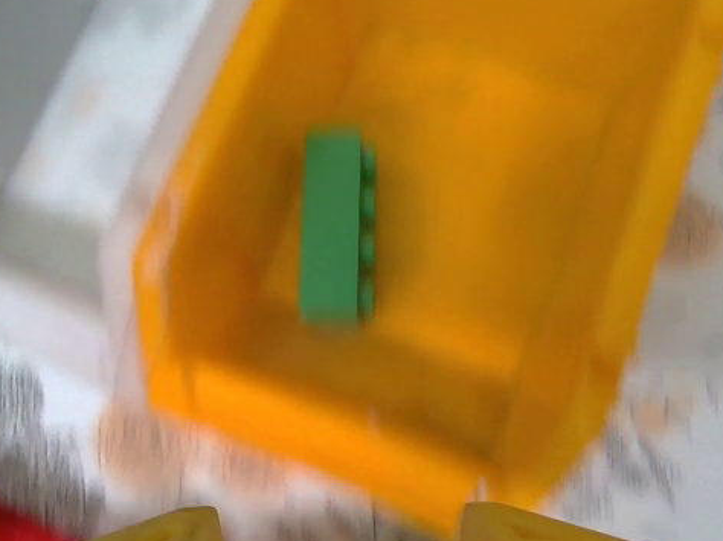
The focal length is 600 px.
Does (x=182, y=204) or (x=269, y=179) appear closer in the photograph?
(x=182, y=204)

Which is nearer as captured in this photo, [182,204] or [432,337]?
[182,204]

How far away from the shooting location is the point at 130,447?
217 mm

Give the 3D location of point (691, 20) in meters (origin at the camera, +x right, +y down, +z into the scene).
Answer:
(0.086, -0.065, 0.162)

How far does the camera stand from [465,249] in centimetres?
22.1

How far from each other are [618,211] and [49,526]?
0.726 feet

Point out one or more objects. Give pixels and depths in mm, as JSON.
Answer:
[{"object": "green brick", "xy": [334, 227], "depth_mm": 193}, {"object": "yellow bin", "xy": [606, 246], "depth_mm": 162}]

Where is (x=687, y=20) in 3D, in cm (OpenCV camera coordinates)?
(8.6, -6.6, 16.4)

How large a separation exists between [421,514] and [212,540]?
4.03 inches

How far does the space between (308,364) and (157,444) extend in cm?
6.5

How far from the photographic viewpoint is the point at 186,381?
0.173m

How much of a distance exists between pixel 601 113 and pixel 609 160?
3.6 cm

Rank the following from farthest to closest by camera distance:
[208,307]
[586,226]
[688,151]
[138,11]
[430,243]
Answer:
1. [138,11]
2. [430,243]
3. [586,226]
4. [208,307]
5. [688,151]

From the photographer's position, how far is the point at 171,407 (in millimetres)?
180

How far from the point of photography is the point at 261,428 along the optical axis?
0.176 meters

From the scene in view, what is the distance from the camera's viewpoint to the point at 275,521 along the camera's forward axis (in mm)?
206

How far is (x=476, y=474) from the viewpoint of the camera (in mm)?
165

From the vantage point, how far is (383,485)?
0.563 ft
